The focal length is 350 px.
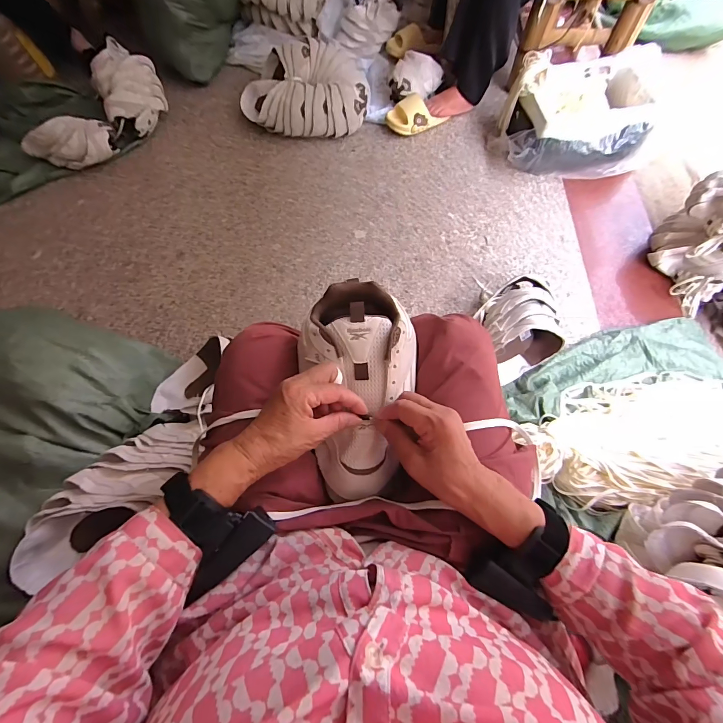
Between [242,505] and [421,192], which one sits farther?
[421,192]

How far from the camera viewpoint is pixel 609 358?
34.11 inches

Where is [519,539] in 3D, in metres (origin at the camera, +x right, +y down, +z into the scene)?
(0.136, 0.153, 0.304)

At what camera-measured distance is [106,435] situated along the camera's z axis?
0.690 metres

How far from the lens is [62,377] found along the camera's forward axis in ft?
2.116

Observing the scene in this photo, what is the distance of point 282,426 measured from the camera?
32.5 cm

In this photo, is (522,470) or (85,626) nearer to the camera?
(85,626)

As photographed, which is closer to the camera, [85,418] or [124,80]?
[85,418]

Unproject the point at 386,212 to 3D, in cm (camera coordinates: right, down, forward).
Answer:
(7.6, -45.8, 108.7)

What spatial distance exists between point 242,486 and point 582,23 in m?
1.616

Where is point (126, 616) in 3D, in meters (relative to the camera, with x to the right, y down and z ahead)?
(-0.166, 0.180, 0.250)

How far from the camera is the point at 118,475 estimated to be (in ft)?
2.046

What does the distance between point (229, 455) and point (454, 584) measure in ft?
0.768

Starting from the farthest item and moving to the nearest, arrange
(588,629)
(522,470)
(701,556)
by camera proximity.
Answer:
(701,556) → (522,470) → (588,629)

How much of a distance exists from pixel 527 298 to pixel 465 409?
1.667 ft

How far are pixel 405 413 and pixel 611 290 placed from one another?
91.9 cm

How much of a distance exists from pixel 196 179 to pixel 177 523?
1.226 meters

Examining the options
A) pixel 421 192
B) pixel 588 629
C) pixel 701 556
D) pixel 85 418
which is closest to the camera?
pixel 588 629

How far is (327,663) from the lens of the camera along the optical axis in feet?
0.669

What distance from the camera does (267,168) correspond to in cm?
118.9

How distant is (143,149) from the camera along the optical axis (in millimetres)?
1243

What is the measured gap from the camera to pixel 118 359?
75.6 cm

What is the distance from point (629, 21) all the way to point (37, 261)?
1.933 meters
